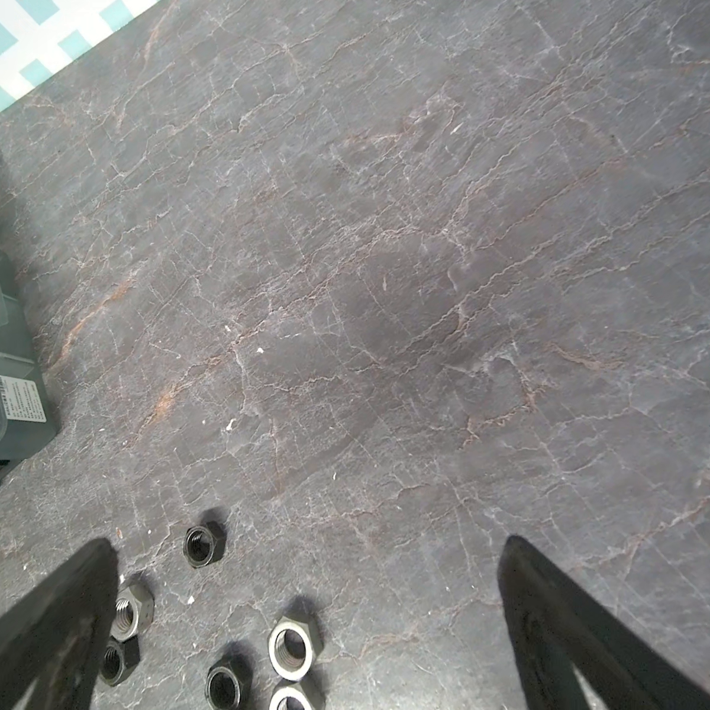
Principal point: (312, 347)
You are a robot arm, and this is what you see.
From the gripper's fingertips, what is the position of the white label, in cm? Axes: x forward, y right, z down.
(18.3, -19.7, -0.6)
